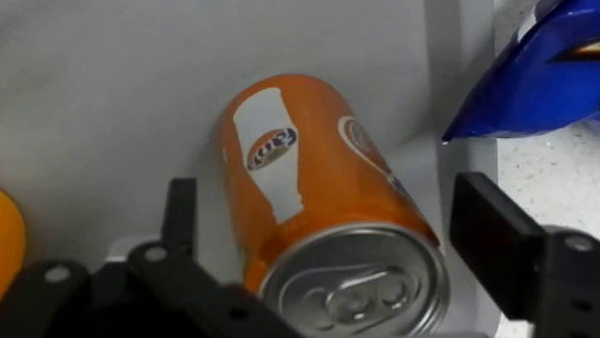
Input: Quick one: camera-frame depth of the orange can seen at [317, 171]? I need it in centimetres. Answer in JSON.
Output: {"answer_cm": 18.4}
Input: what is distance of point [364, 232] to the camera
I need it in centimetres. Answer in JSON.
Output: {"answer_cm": 16.6}
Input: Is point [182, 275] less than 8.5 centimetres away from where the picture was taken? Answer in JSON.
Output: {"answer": false}
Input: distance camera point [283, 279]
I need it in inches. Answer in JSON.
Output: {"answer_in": 6.6}
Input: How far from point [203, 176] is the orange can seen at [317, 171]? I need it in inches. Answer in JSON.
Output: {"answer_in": 3.5}
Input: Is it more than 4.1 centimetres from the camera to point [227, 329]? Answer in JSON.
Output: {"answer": true}
